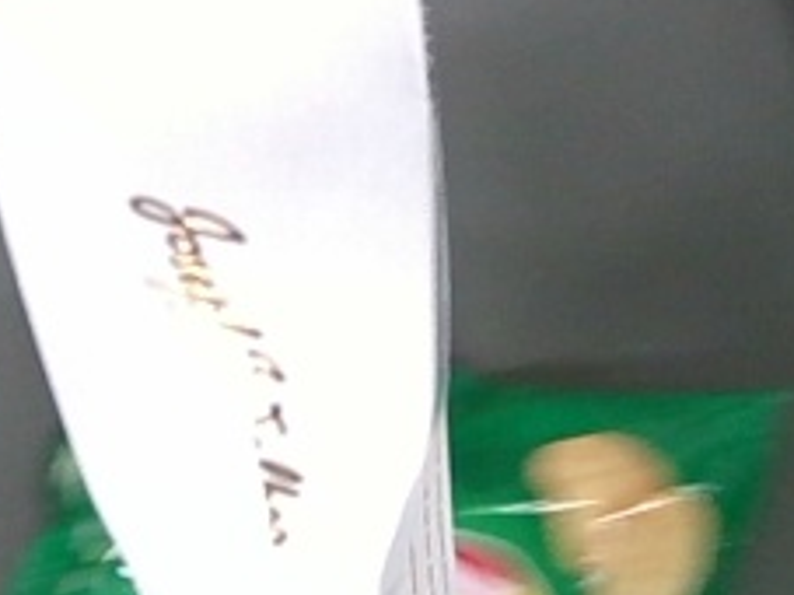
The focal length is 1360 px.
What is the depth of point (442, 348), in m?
0.139
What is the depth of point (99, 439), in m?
0.128
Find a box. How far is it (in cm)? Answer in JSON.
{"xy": [225, 250], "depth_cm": 12.9}
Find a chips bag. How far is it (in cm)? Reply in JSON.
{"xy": [624, 565], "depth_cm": 35.0}
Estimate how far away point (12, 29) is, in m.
0.128
